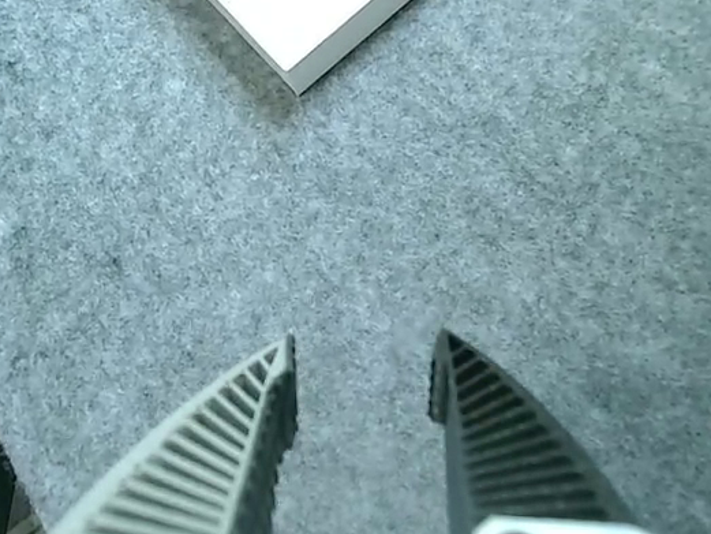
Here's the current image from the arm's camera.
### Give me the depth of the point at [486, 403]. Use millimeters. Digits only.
109

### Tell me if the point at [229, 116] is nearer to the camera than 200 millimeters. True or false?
false

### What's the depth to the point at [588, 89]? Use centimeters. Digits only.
23.7

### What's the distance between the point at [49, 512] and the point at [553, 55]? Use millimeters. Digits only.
263

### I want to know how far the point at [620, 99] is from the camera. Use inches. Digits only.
9.3

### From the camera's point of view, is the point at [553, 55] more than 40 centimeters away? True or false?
false

